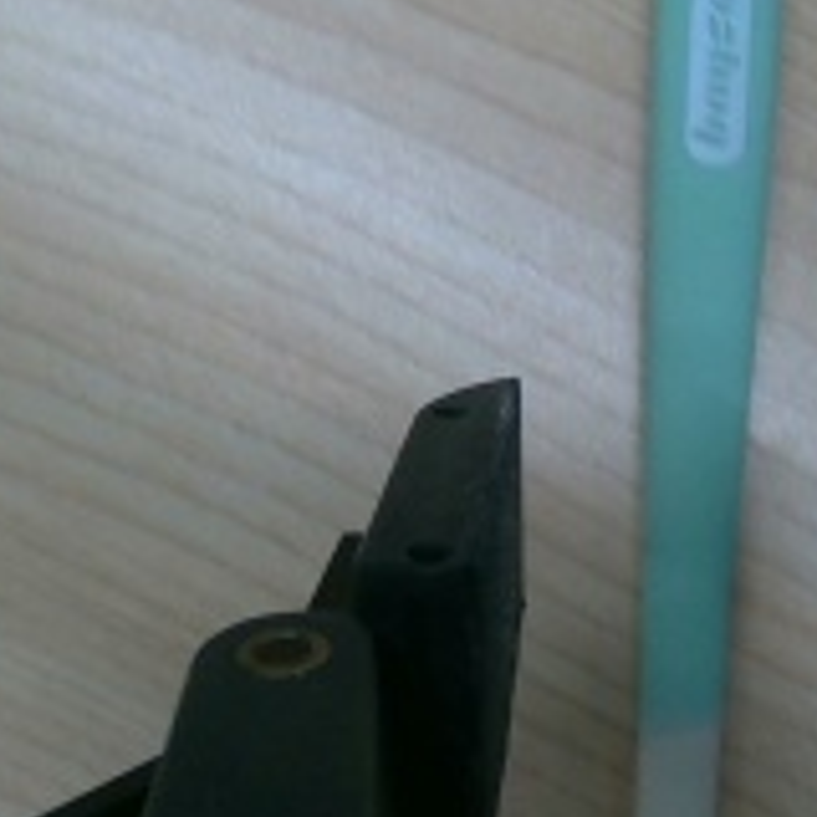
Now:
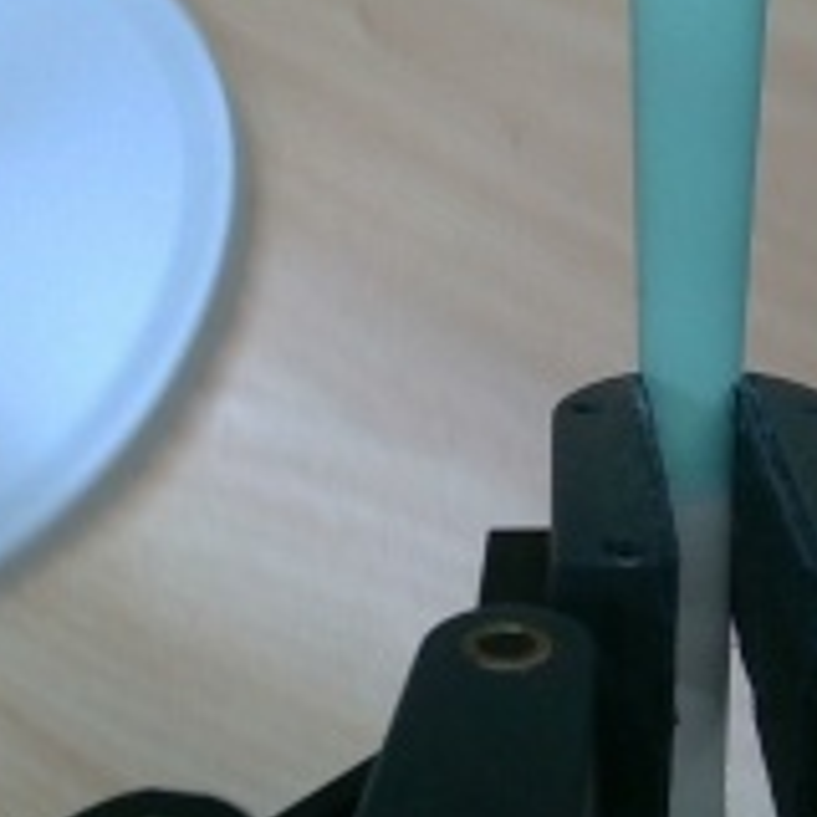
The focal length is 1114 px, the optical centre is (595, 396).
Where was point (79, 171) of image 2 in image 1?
out of view
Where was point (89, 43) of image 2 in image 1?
out of view
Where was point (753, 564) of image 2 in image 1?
on the gripper
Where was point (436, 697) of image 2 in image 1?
on the gripper
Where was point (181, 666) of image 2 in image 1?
out of view
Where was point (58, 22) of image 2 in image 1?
out of view
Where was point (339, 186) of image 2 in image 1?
out of view
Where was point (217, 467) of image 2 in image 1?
out of view
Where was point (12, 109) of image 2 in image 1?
out of view
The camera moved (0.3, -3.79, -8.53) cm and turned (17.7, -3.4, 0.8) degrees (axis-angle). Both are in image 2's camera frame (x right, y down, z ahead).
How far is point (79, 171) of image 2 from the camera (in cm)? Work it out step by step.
Same point in image 1: out of view, so can't triangulate
Estimated depth ~ 26.1 cm
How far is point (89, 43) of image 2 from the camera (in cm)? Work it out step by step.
Same point in image 1: out of view, so can't triangulate
Estimated depth ~ 27.6 cm
